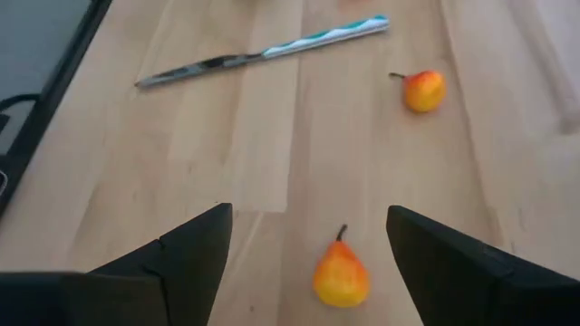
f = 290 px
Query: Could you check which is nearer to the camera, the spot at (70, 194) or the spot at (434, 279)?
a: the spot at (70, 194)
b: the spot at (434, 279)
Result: b
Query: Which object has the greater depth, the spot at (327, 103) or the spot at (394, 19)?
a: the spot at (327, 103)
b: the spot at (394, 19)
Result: b
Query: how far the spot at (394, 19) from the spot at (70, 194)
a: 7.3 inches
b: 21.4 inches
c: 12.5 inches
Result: c
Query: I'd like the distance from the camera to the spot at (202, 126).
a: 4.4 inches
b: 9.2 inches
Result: b
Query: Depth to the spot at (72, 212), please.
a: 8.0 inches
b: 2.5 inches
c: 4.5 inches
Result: a
